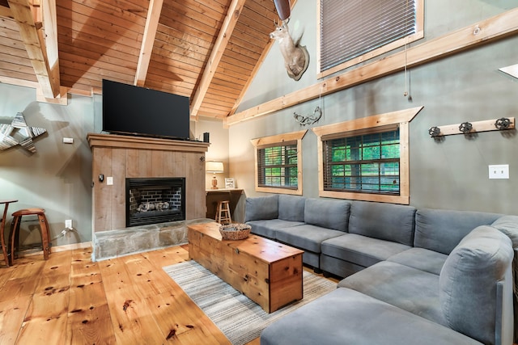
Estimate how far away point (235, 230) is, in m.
2.68
